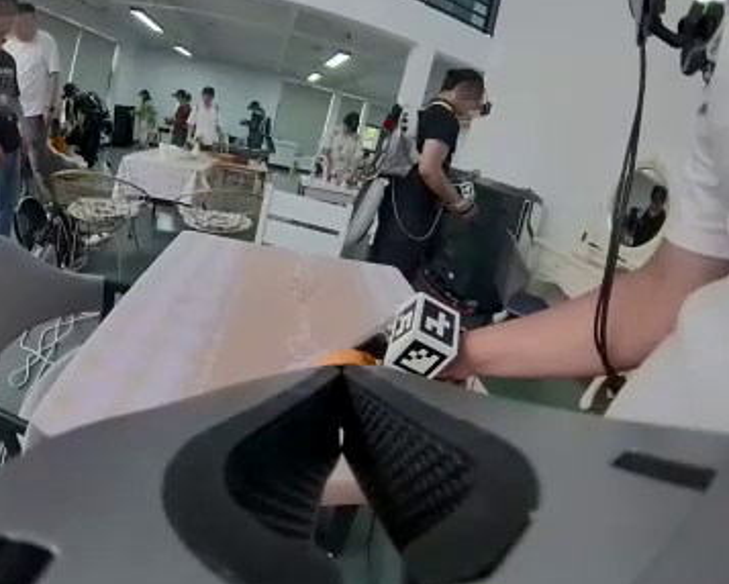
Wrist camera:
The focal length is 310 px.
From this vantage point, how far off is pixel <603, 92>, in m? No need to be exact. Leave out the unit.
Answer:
1.8
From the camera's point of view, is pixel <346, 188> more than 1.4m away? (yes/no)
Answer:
yes
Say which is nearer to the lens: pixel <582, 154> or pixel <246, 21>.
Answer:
pixel <582, 154>
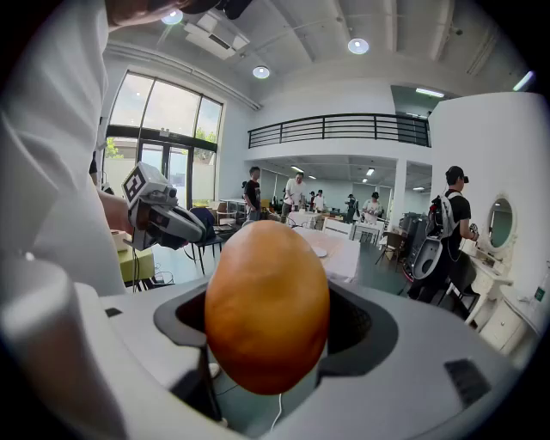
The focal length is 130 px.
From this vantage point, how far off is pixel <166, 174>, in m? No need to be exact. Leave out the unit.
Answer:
3.0
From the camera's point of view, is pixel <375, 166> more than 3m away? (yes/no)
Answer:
yes
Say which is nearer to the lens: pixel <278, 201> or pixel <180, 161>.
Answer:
pixel <180, 161>
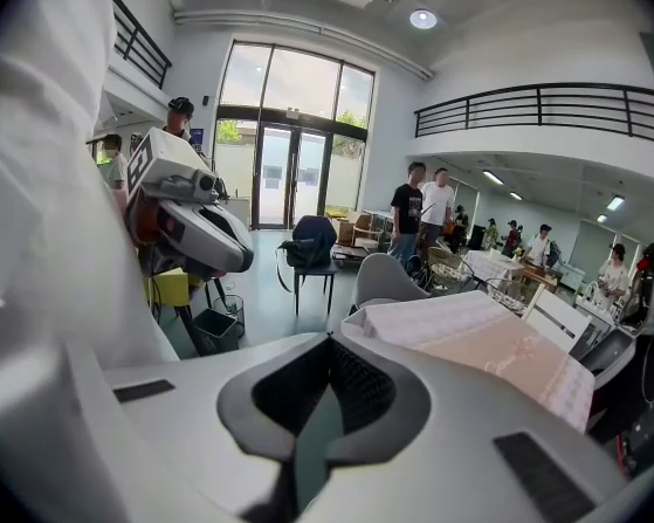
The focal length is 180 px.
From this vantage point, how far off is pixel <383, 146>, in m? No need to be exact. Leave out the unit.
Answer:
3.7
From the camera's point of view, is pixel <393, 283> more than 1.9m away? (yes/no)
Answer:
no
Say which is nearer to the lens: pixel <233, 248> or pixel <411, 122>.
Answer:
pixel <233, 248>
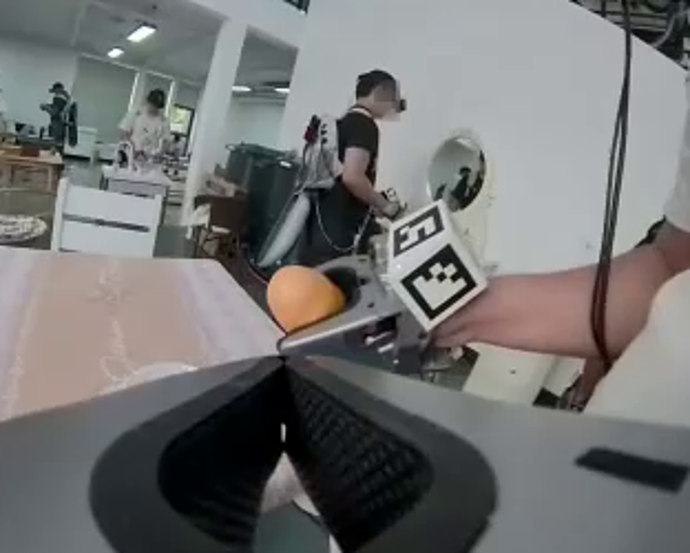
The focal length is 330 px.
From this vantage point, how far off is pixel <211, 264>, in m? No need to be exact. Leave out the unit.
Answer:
0.9
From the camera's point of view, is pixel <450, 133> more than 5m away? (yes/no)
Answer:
no
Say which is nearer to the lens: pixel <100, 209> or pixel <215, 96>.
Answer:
pixel <100, 209>
